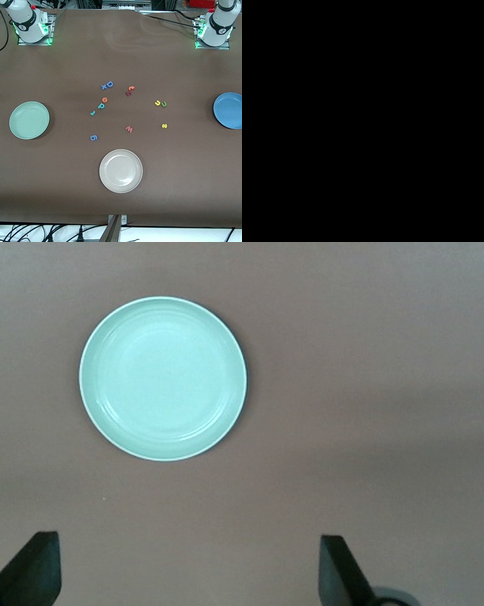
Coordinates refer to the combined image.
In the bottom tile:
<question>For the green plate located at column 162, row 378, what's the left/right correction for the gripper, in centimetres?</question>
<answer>Left 6.0 centimetres</answer>
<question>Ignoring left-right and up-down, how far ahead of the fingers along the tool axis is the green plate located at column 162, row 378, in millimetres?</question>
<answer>About 387 millimetres</answer>
